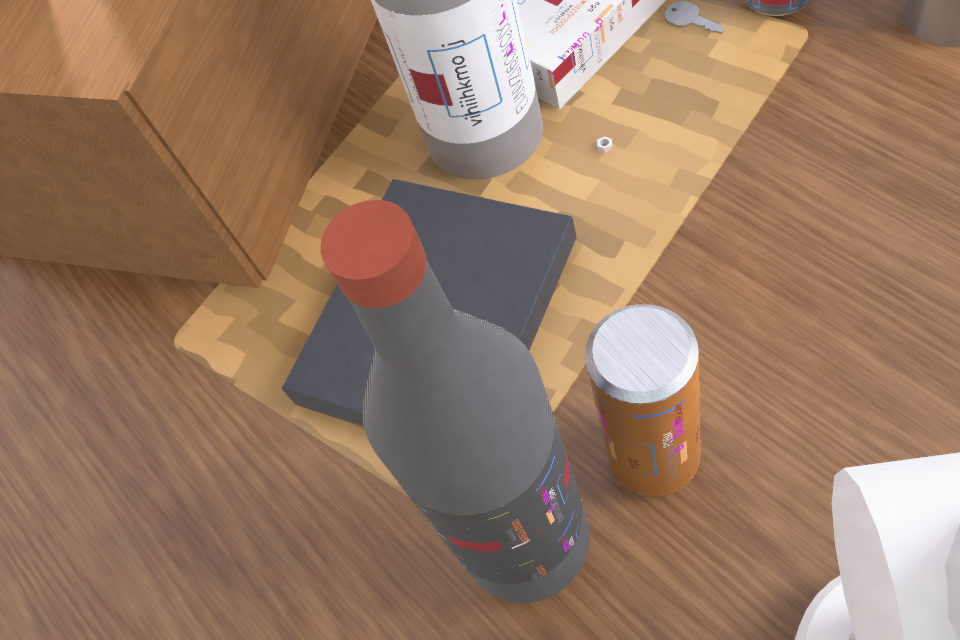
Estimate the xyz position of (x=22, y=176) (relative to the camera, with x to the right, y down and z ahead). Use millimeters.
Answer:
(-299, -94, 623)

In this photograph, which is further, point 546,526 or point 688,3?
point 688,3

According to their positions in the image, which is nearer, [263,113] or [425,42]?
[425,42]

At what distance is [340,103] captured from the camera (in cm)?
75.6

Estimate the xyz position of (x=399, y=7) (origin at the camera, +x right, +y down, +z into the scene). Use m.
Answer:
(-0.047, -0.183, 0.559)

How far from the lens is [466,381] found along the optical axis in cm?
34.9

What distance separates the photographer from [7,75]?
1.795 feet

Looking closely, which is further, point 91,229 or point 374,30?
point 374,30

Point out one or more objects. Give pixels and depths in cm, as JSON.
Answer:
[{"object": "key", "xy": [689, 17], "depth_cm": 72.4}, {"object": "can", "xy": [647, 397], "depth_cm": 43.6}]

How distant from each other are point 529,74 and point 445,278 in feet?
0.504

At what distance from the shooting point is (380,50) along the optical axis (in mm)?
782

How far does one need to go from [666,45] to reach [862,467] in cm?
47.9

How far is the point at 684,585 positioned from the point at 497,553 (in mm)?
129

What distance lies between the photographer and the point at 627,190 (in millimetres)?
658

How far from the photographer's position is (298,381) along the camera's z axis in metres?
0.603

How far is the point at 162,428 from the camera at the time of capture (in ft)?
2.099

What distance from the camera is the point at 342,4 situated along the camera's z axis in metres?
0.739

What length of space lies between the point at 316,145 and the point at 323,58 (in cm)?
6.5
